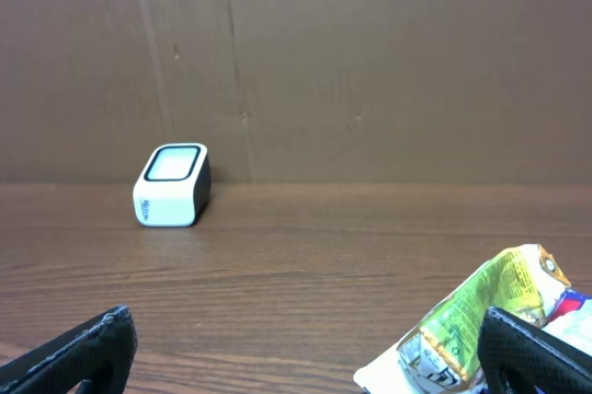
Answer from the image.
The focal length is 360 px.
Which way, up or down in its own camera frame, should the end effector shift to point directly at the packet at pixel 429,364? down
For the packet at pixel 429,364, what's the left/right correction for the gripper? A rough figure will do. right by 7 cm
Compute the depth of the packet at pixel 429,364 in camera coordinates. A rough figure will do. 21 cm
